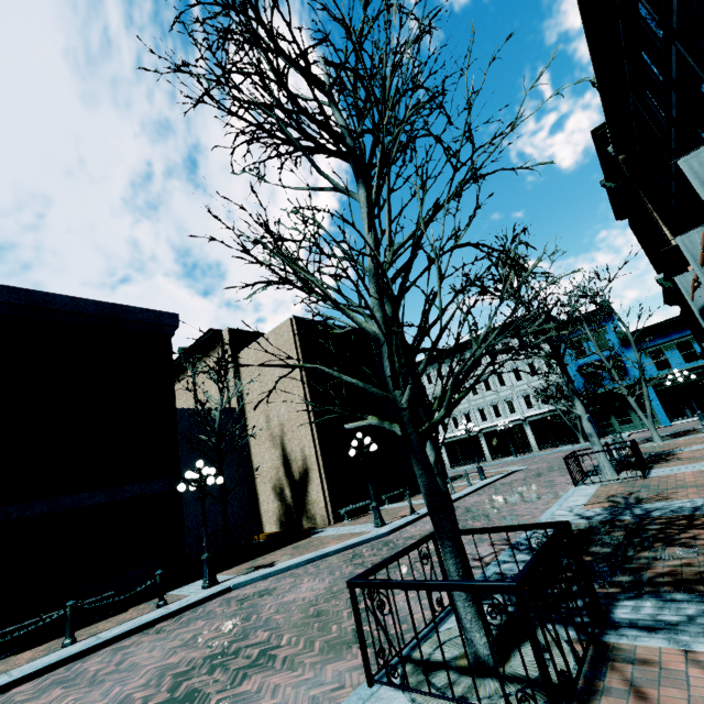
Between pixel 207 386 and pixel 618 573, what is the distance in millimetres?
25477

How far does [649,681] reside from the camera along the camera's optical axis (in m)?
3.04

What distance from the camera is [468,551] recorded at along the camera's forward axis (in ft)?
27.4

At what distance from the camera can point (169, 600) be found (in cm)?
1020

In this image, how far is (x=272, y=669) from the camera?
16.6 feet

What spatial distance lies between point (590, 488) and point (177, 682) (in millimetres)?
11946

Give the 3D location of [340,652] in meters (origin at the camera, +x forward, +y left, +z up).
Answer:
(5.05, 0.17, -4.32)

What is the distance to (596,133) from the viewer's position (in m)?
17.3

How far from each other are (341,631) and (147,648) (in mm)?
4408

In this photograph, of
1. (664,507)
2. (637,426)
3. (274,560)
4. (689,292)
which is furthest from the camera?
(637,426)

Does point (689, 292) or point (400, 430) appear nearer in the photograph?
point (400, 430)

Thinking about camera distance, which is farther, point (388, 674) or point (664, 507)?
point (664, 507)

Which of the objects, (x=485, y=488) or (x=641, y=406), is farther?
(x=641, y=406)

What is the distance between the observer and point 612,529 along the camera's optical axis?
708 centimetres

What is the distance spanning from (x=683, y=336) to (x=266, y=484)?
33943 mm

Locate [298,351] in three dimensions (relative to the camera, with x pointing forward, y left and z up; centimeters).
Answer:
(2083, 316, 3)

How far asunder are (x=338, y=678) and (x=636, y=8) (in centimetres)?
1567

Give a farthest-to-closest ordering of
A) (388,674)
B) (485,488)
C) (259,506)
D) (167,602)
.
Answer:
(259,506) > (485,488) > (167,602) > (388,674)

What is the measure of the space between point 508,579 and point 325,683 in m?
3.28

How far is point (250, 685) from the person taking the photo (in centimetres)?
475

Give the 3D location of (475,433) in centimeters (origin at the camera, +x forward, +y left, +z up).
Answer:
(3928, -1381, -915)

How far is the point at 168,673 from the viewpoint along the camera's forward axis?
5715 mm

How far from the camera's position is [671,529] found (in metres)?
6.33
